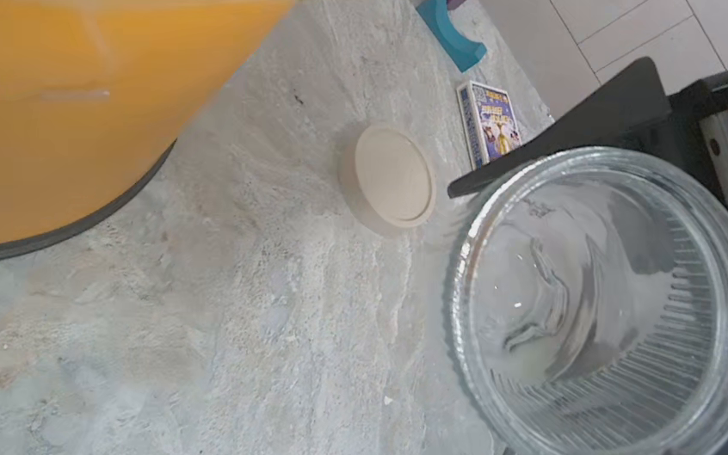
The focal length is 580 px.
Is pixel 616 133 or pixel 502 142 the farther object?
pixel 502 142

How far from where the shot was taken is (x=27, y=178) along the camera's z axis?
21.8cm

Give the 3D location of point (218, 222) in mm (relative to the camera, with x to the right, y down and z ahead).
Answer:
(-83, -5, 354)

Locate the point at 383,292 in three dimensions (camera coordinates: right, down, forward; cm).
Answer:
(1.5, 4.0, 41.2)

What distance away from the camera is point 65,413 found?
11.32 inches

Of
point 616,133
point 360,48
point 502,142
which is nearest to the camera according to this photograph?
point 616,133

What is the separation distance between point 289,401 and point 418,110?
24.6 centimetres

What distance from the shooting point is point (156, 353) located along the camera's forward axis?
1.038ft

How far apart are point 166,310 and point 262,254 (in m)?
0.06

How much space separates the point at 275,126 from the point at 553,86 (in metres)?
0.42

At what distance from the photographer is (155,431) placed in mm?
307

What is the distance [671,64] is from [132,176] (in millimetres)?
564

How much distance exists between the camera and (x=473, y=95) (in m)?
0.53

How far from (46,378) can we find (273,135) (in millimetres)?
178

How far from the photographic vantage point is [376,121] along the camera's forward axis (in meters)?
0.45

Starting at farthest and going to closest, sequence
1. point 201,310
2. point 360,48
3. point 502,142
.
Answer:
1. point 502,142
2. point 360,48
3. point 201,310

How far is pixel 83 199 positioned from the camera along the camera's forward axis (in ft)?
0.88

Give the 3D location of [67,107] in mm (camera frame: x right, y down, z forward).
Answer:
(-82, -33, 170)

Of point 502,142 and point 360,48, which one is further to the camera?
point 502,142

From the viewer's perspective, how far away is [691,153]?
0.18 m

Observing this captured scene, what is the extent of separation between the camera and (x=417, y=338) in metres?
0.42

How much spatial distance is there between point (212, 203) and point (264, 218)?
0.111 ft

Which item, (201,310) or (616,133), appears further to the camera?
(201,310)
